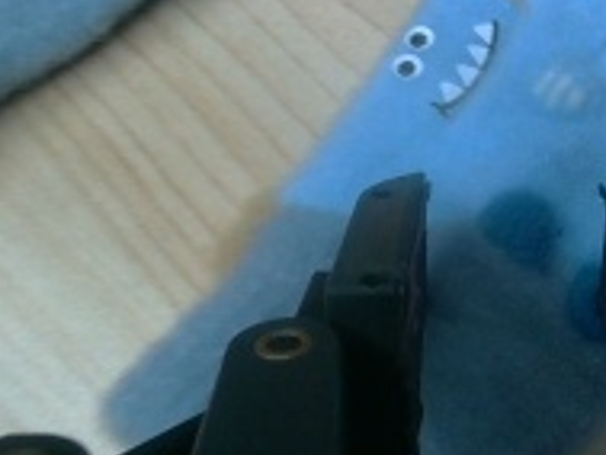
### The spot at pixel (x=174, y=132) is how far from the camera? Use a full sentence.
The camera sees the spot at pixel (x=174, y=132) at a depth of 14.5 centimeters.

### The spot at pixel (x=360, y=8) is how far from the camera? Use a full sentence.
The camera sees the spot at pixel (x=360, y=8) at a depth of 14.7 centimeters.

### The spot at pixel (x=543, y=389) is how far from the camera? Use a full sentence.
The camera sees the spot at pixel (x=543, y=389) at a depth of 11.0 centimeters.

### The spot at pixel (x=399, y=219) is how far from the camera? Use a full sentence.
The camera sees the spot at pixel (x=399, y=219) at a depth of 8.7 centimeters.

